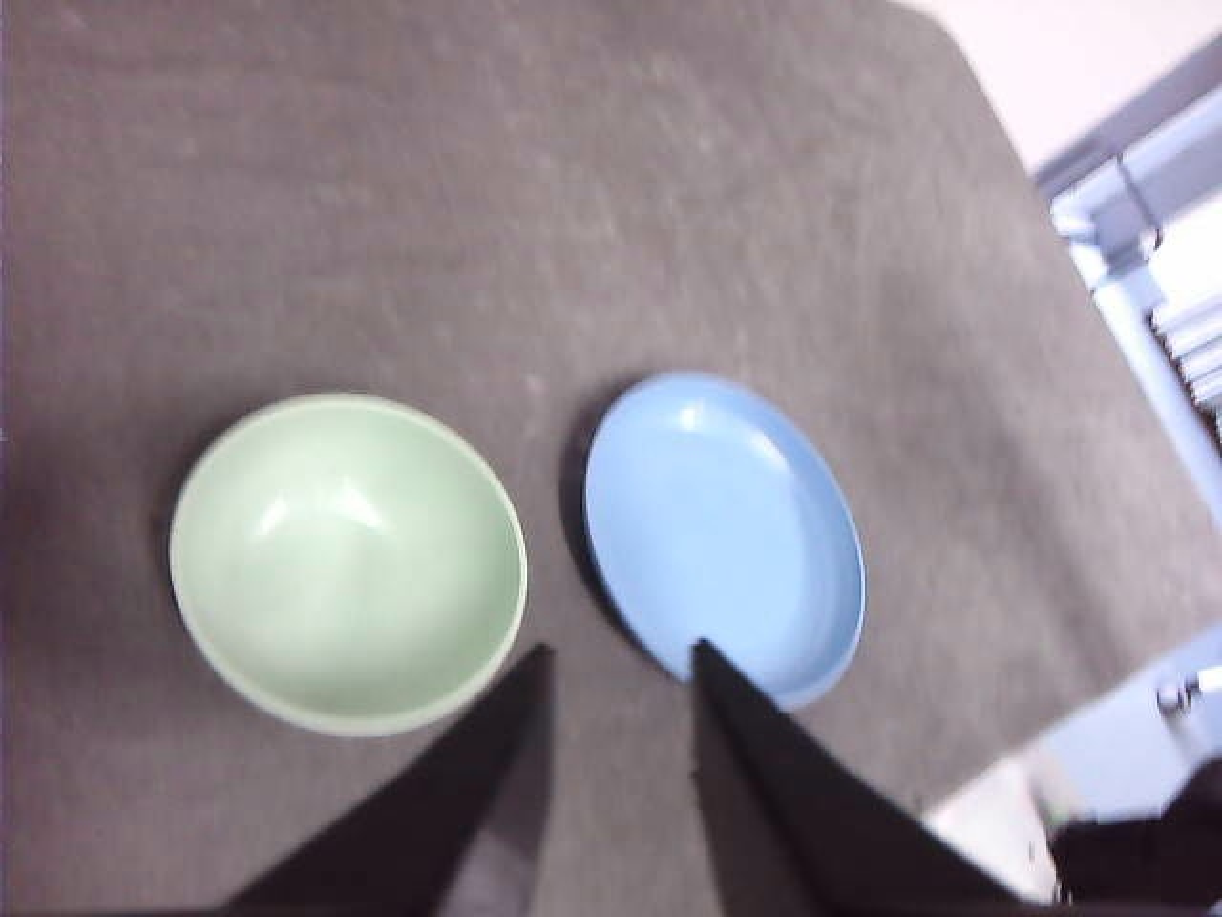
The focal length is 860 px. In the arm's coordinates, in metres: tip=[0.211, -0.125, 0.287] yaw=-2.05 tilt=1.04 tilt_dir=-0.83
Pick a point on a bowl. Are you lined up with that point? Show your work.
Bowl: pixel (348, 562)
Spot straight below the gripper: (253, 892)
Error right in the picture ≈ 0.008 m
Error up in the picture ≈ 0.128 m
Picture right, in the arm's axes = (cos(yaw), sin(yaw)) = (cos(-2.05), sin(-2.05)) = (-0.461, -0.887)
Picture up, in the arm's axes = (-sin(yaw), cos(yaw)) = (0.887, -0.461)
Move = error right × picture right + error up × picture up = 0.008 × (-0.461, -0.887) + 0.128 × (0.887, -0.461) = (0.110, -0.066) m
New position = tip + move = (0.211, -0.125) + (0.110, -0.066) = (0.321, -0.191) m
Length of the move = √(0.110² + (-0.066)²) = 0.128 m
Lined up (within 0.02 m)? 0.128 ≥ 0.02, so no
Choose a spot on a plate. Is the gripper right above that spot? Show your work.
Plate: pixel (722, 535)
Spot straight below the gripper: (253, 892)
Error right in the picture ≈ 0.218 m
Error up in the picture ≈ 0.201 m
Picture right, in the arm's axes = (cos(yaw), sin(yaw)) = (cos(-2.05), sin(-2.05)) = (-0.461, -0.887)
Picture up, in the arm's axes = (-sin(yaw), cos(yaw)) = (0.887, -0.461)
Move = error right × picture right + error up × picture up = 0.218 × (-0.461, -0.887) + 0.201 × (0.887, -0.461) = (0.078, -0.286) m
New position = tip + move = (0.211, -0.125) + (0.078, -0.286) = (0.289, -0.411) m
Length of the move = √(0.078² + (-0.286)²) = 0.296 m
Lined up (within 0.02 m)? 0.296 ≥ 0.02, so no
